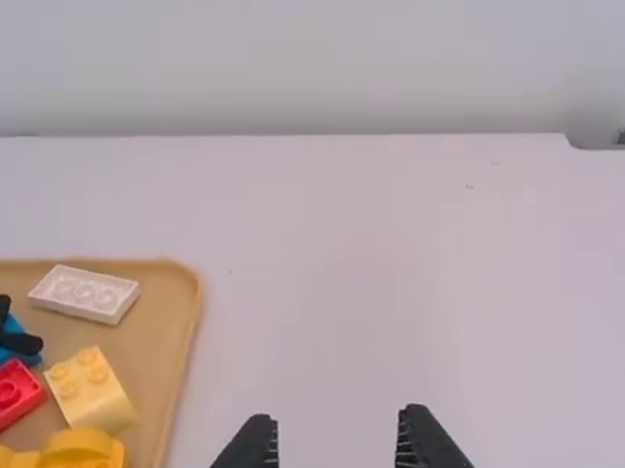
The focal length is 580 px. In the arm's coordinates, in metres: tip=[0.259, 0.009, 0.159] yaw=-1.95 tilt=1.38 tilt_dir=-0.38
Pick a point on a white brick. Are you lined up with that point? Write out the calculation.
White brick: pixel (84, 293)
Spot straight below the gripper: below the image
Offset right in the image ≈ -0.172 m
Offset up in the image ≈ 0.229 m
Image right, in the arm's axes = (cos(yaw), sin(yaw)) = (cos(-1.95), sin(-1.95)) = (-0.370, -0.929)
Image up, in the arm's axes = (-sin(yaw), cos(yaw)) = (0.929, -0.370)
Move = offset right × image right + offset up × image up = -0.172 × (-0.370, -0.929) + 0.229 × (0.929, -0.370) = (0.276, 0.075) m
Target = tip + move = (0.259, 0.009) + (0.276, 0.075) = (0.535, 0.084) m
Distance to move = √(0.276² + 0.075²) = 0.286 m
Lined up (within 0.02 m)? 0.286 ≥ 0.02, so no
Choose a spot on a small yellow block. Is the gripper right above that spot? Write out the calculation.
Small yellow block: pixel (90, 390)
Spot straight below the gripper: below the image
Offset right in the image ≈ -0.137 m
Offset up in the image ≈ 0.144 m
Image right, in the arm's axes = (cos(yaw), sin(yaw)) = (cos(-1.95), sin(-1.95)) = (-0.370, -0.929)
Image up, in the arm's axes = (-sin(yaw), cos(yaw)) = (0.929, -0.370)
Move = offset right × image right + offset up × image up = -0.137 × (-0.370, -0.929) + 0.144 × (0.929, -0.370) = (0.184, 0.074) m
Target = tip + move = (0.259, 0.009) + (0.184, 0.074) = (0.443, 0.083) m
Distance to move = √(0.184² + 0.074²) = 0.198 m
Lined up (within 0.02 m)? 0.198 ≥ 0.02, so no
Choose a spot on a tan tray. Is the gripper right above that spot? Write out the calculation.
Tan tray: pixel (172, 346)
Spot straight below the gripper: below the image
Offset right in the image ≈ -0.106 m
Offset up in the image ≈ 0.191 m
Image right, in the arm's axes = (cos(yaw), sin(yaw)) = (cos(-1.95), sin(-1.95)) = (-0.370, -0.929)
Image up, in the arm's axes = (-sin(yaw), cos(yaw)) = (0.929, -0.370)
Move = offset right × image right + offset up × image up = -0.106 × (-0.370, -0.929) + 0.191 × (0.929, -0.370) = (0.217, 0.028) m
Target = tip + move = (0.259, 0.009) + (0.217, 0.028) = (0.476, 0.037) m
Distance to move = √(0.217² + 0.028²) = 0.219 m
Lined up (within 0.02 m)? 0.219 ≥ 0.02, so no
